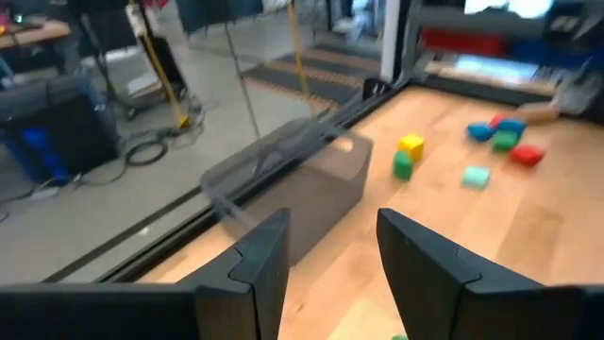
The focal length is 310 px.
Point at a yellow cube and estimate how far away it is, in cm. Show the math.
Position in the image: (411, 142)
Endpoints: (398, 145), (423, 149)
Apparent size = sqrt((423 - 398)^2 + (149 - 145)^2) = 25 px
Physical size ≈ 3.9 cm
Depth = focal length * physical size / apparent size = 310 * 3.9 / 25 = 48.4 cm
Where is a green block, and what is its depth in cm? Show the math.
Position in the image: (403, 163)
Endpoints: (402, 151), (402, 178)
Apparent size = 178 - 151 = 27 px
Physical size ≈ 4.2 cm
Depth = focal length * physical size / apparent size = 310 * 4.2 / 27 = 48.2 cm
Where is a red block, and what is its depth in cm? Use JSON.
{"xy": [527, 155], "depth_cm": 45.2}
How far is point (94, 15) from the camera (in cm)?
253.8
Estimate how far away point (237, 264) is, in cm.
6.6
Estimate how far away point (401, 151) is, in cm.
47.0
